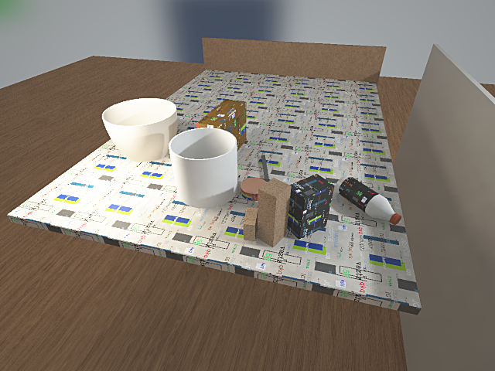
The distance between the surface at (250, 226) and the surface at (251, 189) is 7 inches.
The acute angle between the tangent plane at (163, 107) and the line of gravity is 4 deg.
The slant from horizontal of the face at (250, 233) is 90 deg.
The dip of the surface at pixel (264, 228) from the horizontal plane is 90 deg.
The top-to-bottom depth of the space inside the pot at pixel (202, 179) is 6 inches.
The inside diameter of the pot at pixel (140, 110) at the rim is 10 inches.
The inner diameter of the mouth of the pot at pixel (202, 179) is 7 inches.
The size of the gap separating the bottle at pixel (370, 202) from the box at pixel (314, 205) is 5 inches.
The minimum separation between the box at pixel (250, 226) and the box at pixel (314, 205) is 3 inches.
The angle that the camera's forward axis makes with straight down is 54 deg.
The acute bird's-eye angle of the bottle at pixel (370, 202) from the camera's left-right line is 58 deg.
